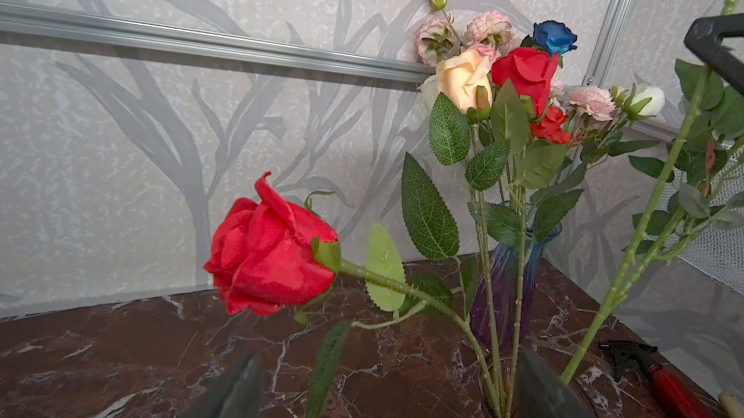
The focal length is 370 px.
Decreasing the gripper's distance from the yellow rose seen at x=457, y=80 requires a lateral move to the right.
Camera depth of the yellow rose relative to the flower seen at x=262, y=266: farther.
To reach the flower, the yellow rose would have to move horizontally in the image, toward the left.
